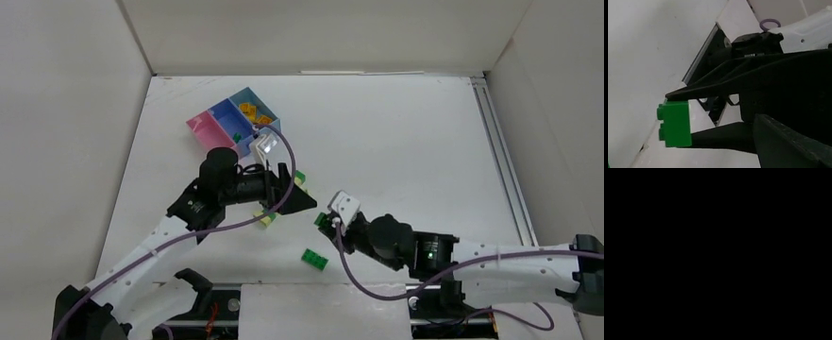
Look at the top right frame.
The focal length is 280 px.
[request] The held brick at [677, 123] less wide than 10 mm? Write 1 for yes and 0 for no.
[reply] 0
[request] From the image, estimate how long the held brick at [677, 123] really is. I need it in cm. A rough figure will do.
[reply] 3 cm
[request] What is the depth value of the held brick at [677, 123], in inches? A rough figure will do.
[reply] 8 in
